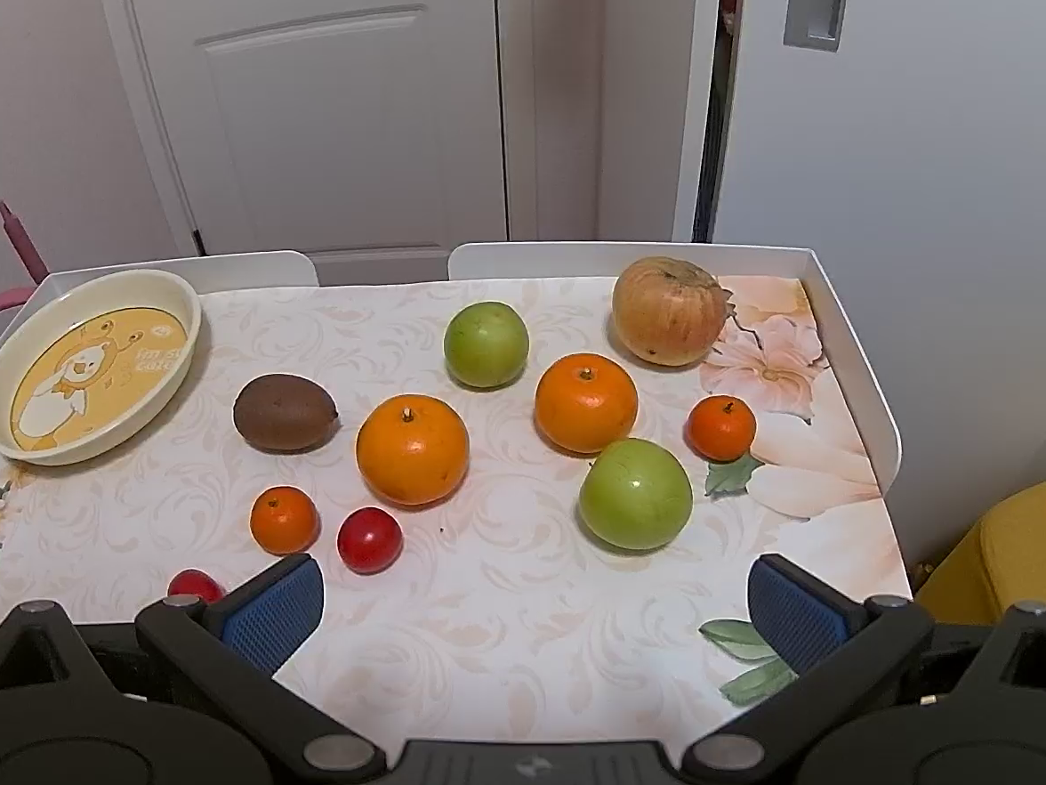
The small orange @ column 583, row 412 is the target. Which way does the brown kiwi have to move in the image to reach it, right or left?
right
Estimate the width of the small orange @ column 583, row 412: is it below 3 cm? Write 1 for yes and 0 for no.
0
Should the bowl @ column 100, row 360 be slid right or left to be centred horizontally, assuming the camera doesn't move?
right
